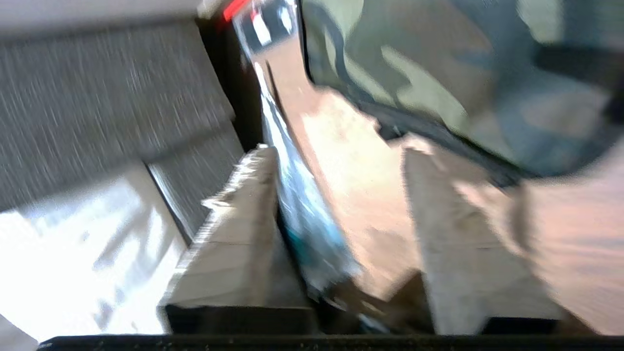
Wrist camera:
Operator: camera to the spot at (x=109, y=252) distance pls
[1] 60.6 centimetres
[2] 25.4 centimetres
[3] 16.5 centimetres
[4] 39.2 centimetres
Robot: 1
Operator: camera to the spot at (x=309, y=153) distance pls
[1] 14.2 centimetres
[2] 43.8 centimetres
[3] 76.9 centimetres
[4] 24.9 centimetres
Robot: 3
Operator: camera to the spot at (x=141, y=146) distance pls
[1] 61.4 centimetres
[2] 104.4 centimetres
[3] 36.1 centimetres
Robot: 1
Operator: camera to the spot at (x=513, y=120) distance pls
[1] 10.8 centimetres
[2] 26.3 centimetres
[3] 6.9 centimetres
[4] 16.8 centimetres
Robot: 2
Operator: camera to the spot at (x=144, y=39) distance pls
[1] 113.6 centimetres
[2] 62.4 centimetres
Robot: 2
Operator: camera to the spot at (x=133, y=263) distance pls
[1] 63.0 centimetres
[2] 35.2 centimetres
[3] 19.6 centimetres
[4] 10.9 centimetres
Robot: 1
